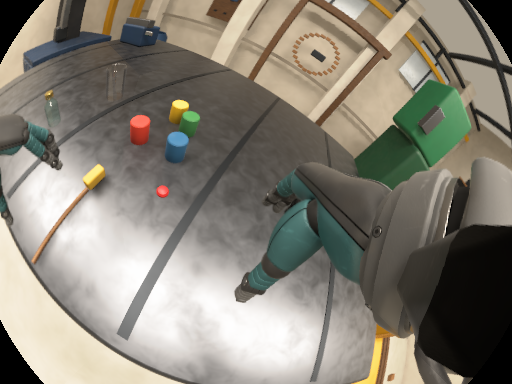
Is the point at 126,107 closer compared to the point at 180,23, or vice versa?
the point at 126,107

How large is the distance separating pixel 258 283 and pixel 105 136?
22.14 inches

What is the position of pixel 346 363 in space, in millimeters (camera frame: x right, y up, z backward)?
(298, -566, -305)

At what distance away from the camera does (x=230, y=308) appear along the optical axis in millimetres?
308

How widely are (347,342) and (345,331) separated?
0.154 ft

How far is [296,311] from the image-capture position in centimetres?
36.8

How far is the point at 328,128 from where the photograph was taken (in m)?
3.56

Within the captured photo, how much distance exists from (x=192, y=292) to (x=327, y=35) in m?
4.06

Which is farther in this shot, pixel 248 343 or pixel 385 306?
pixel 248 343

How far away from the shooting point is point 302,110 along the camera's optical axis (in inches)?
136.84

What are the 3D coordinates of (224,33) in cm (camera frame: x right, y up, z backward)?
(-61.7, 310.6, -232.4)

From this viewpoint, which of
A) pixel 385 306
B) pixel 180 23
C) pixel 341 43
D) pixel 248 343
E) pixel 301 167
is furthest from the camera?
pixel 180 23

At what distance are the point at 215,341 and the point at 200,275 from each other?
149mm

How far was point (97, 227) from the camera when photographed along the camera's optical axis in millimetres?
250

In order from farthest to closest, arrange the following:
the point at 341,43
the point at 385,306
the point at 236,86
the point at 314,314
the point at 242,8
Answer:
the point at 341,43 → the point at 242,8 → the point at 236,86 → the point at 314,314 → the point at 385,306

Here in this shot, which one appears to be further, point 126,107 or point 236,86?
point 236,86

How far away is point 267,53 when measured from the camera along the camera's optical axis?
2394mm

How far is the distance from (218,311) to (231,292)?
0.175 ft

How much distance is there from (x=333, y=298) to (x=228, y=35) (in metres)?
3.97

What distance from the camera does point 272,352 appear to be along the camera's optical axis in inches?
10.86

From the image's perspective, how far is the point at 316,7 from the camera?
1.78 m

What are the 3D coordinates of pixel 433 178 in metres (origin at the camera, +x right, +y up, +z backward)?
(0.053, 0.004, -0.032)

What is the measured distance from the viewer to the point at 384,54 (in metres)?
1.69
